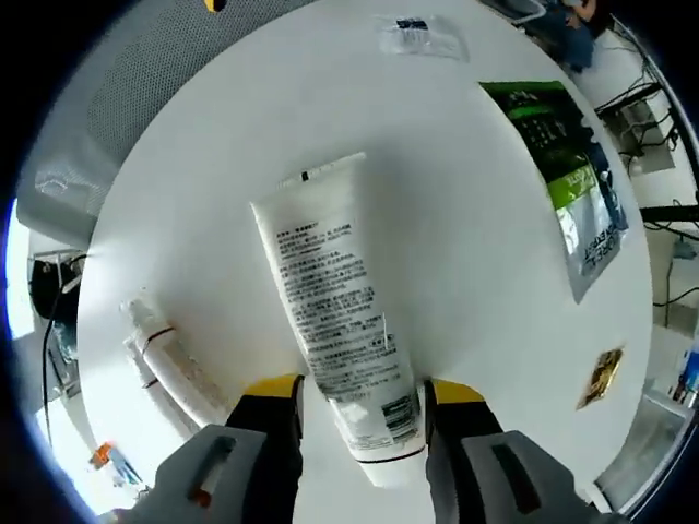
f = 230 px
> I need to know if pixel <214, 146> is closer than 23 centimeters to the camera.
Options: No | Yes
Yes
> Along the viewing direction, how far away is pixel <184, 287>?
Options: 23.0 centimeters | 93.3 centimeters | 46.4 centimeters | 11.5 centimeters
11.5 centimeters
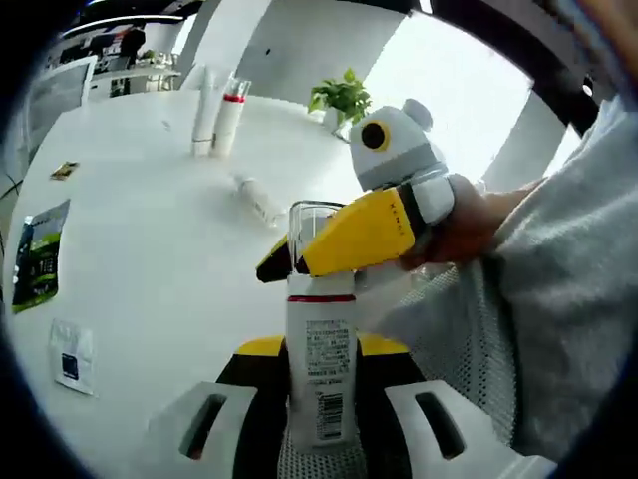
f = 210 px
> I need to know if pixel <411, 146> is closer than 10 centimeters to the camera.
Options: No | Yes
No
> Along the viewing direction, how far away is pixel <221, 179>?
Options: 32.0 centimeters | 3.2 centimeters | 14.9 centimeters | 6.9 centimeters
32.0 centimeters
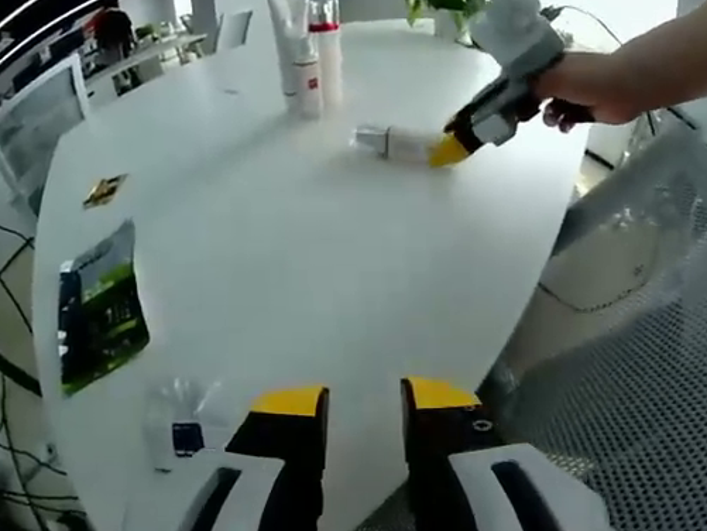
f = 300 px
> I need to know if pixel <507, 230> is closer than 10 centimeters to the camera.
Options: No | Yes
No
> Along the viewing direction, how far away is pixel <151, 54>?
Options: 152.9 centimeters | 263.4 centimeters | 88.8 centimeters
152.9 centimeters
